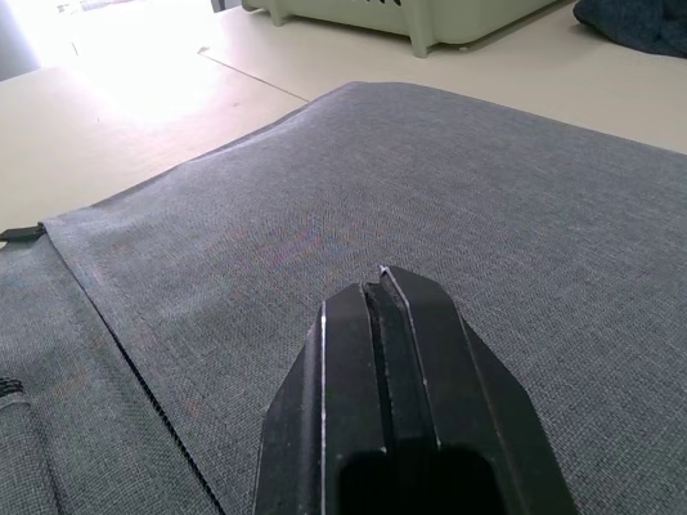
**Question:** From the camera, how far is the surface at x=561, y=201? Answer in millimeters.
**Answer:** roughly 157mm

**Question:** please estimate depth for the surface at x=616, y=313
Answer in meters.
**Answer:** roughly 0.117m

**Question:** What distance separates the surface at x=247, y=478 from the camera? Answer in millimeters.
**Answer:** roughly 91mm

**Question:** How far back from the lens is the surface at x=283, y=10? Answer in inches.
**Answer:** roughly 19.9in

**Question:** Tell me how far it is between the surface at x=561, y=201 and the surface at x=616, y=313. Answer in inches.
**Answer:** roughly 2.0in

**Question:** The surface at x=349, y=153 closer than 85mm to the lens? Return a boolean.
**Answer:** false

